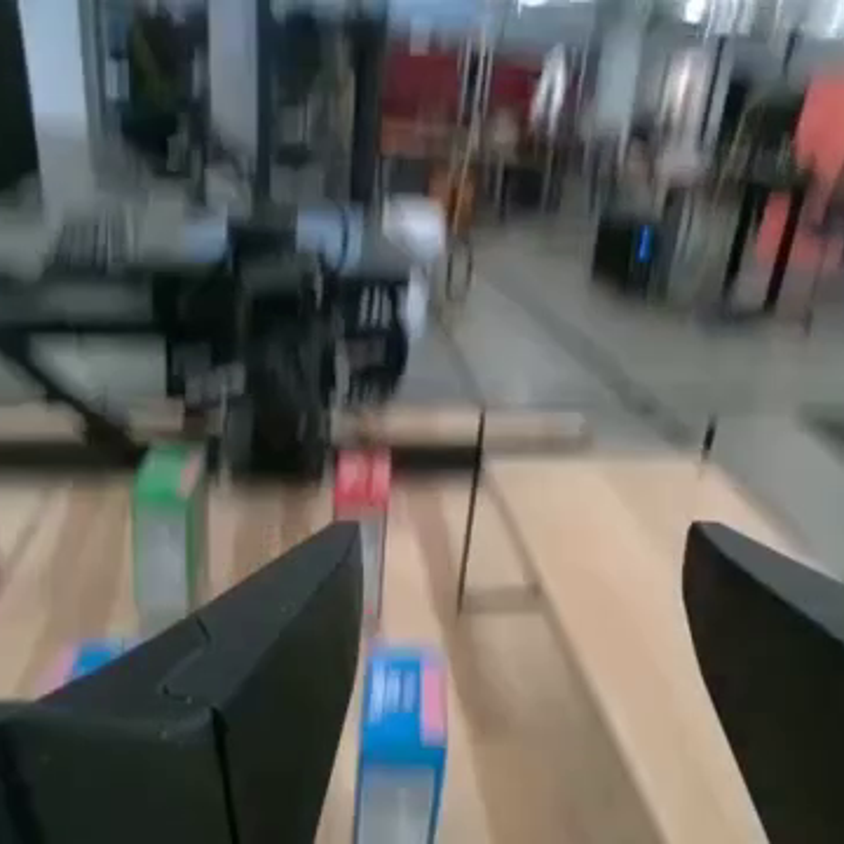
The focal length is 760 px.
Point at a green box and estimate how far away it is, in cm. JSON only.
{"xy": [169, 500], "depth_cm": 56.2}
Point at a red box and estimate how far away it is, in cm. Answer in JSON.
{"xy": [362, 472], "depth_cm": 61.1}
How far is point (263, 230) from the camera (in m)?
0.654
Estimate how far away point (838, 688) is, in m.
0.070
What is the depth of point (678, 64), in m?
4.142
